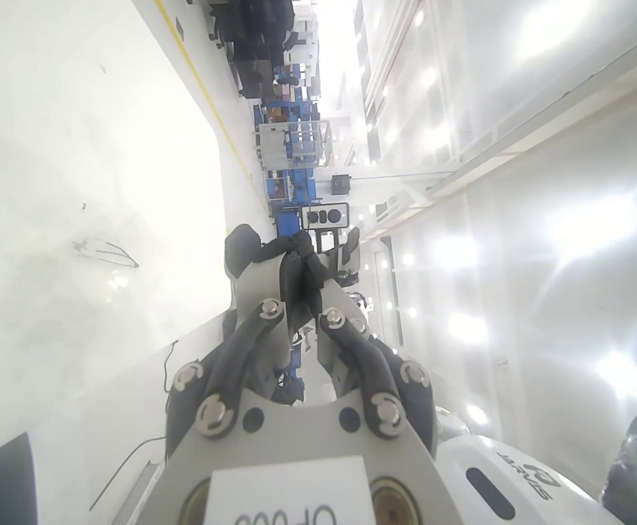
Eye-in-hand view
> What distance is there between point (213, 76) and point (74, 136)?
(A) 12359 mm
(B) 3261 mm
(C) 5084 mm
(D) 7926 mm
B
> Does the gap between the lens and point (279, 319) exceed 50 mm?
(A) Yes
(B) No
A
> Let me know the depth of point (61, 383).
(A) 378 mm
(B) 208 mm
B
> Find the distance between point (534, 491) and the camera.
(A) 587 mm
(B) 308 mm
B
> How far are point (284, 19) and point (279, 319) from each other?
(A) 4125 mm
(B) 1877 mm
A
> I'd like to know the distance between point (137, 445) and point (61, 383).
(A) 460 mm
(B) 781 mm
(C) 2250 mm
(D) 1326 mm
D
> How far away does point (74, 136) sit from the point where this was shot?
(A) 241 mm
(B) 784 mm
(C) 435 mm
(D) 1414 mm
A
> how far away is point (137, 445) from the camera in this shot
(A) 3446 mm
(B) 1916 mm
(C) 1065 mm
(D) 6197 mm
C
